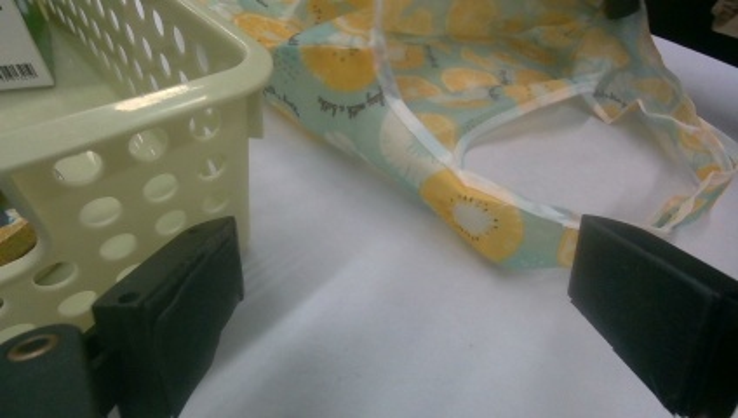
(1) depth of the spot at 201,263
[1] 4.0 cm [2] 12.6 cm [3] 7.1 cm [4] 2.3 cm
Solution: [3]
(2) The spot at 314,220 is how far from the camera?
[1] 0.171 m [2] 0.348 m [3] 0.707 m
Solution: [1]
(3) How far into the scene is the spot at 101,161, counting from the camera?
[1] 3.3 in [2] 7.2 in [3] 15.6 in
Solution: [1]
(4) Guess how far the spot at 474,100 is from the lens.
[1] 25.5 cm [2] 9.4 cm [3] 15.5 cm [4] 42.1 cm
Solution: [1]
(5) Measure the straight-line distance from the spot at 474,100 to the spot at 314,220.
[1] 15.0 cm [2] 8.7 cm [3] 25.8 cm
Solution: [1]
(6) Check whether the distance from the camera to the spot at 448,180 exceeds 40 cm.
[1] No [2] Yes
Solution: [1]
